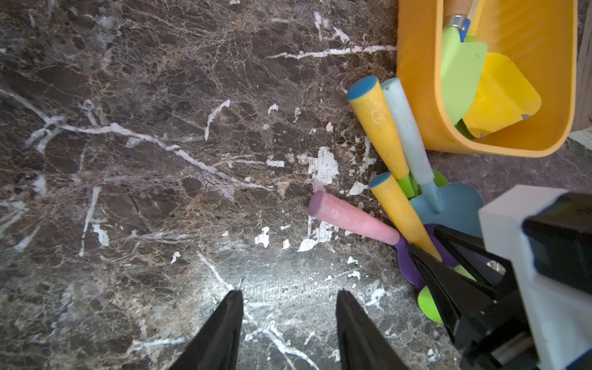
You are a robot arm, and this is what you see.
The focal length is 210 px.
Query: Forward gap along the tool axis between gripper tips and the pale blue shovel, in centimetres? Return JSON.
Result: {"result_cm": 12.4}
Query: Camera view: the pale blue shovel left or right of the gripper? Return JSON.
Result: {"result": "right"}
